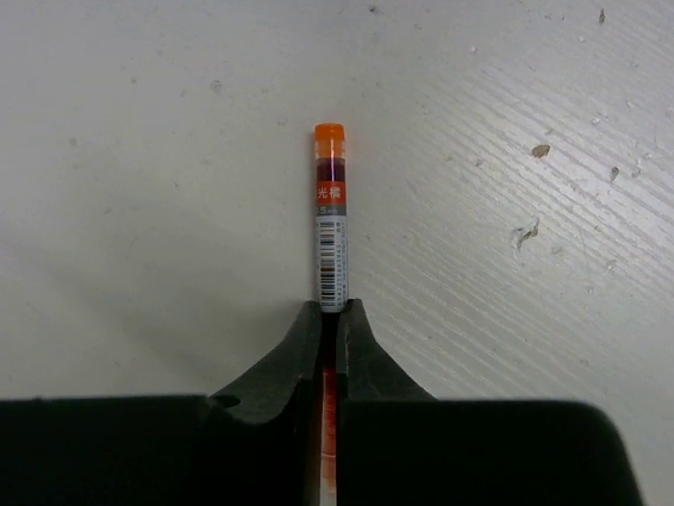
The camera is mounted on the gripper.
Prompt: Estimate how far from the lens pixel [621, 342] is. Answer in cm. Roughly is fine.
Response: The camera is 15 cm from pixel [621, 342].

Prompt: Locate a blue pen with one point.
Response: No blue pen in view, so I can't say.

